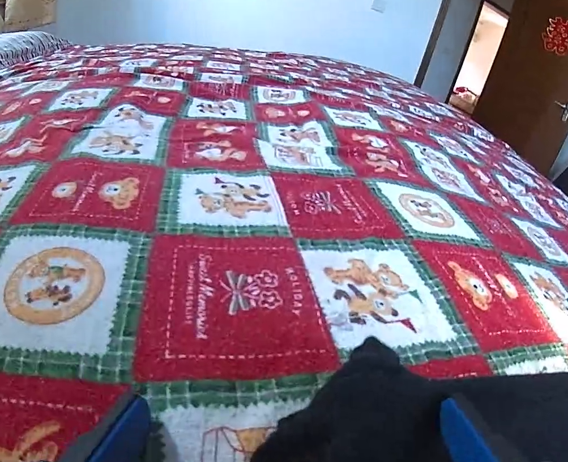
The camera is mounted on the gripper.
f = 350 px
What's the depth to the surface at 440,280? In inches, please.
About 8.1 inches.

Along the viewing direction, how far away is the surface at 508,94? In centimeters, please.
About 224.7 centimeters.

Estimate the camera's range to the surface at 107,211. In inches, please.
About 7.7 inches.

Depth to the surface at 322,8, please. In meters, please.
About 1.923 meters.

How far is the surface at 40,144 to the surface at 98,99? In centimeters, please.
About 15.4 centimeters.

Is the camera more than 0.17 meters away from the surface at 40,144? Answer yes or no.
Yes.

